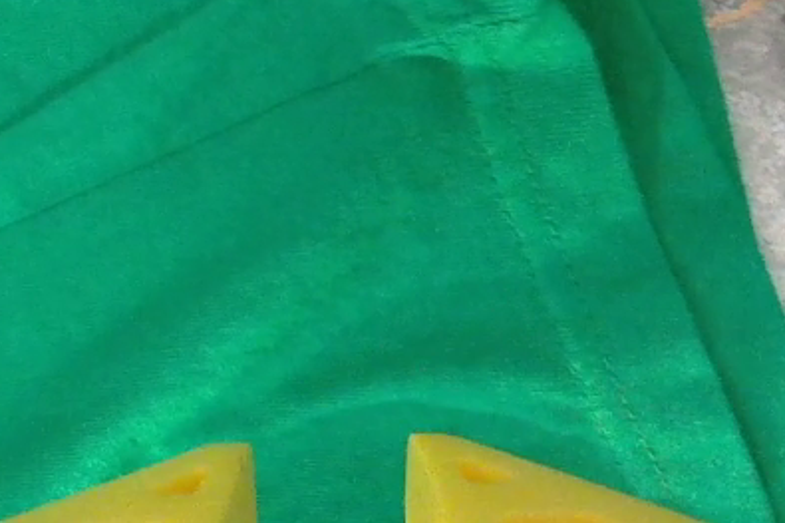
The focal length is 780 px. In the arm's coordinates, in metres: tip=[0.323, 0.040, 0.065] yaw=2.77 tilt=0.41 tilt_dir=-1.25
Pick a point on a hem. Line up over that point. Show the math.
Hem: at (559, 201)
Where the gripper would land: (402, 344)
Gap right in the picture ≈ 0.027 m
Gap up in the picture ≈ 0.027 m
Picture right, in the arm's axes = (cos(yaw), sin(yaw)) = (cos(2.77), sin(2.77)) = (-0.932, 0.363)
Picture up, in the arm's axes = (-sin(yaw), cos(yaw)) = (-0.363, -0.932)
Move = gap right · picture right + gap up · picture up = 0.027 · (-0.932, 0.363) + 0.027 · (-0.363, -0.932) = (-0.035, -0.015) m
Target = tip + move = (0.323, 0.040) + (-0.035, -0.015) = (0.288, 0.025) m
Distance to move = √((-0.035)² + (-0.015)²) = 0.038 m
Lined up before moving (within 0.02 m)? 0.038 ≥ 0.02, so no
